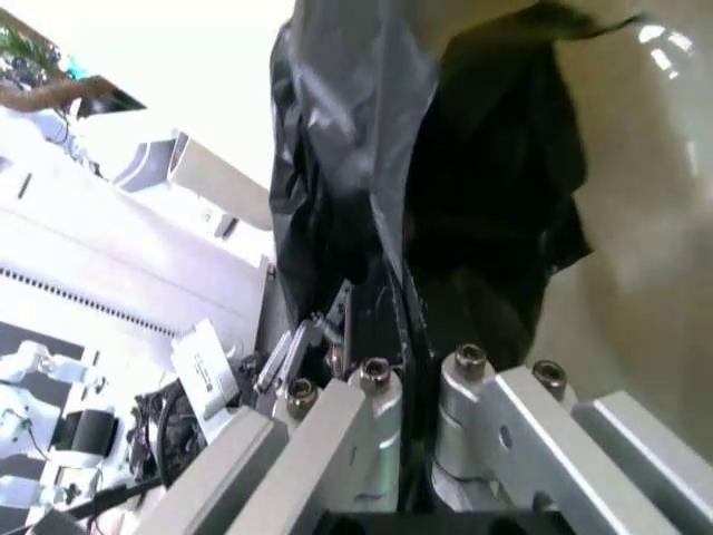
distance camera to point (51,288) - 96 centimeters.
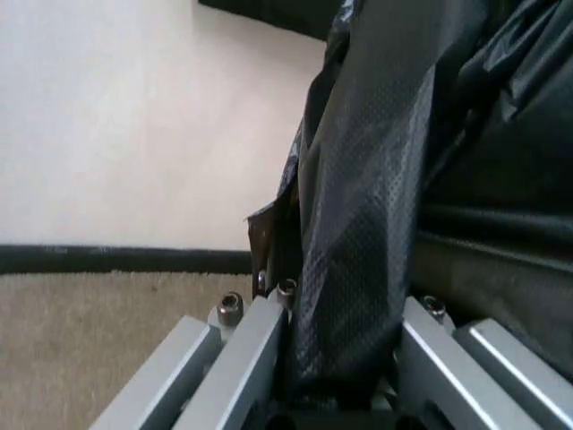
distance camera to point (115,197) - 46 centimeters.
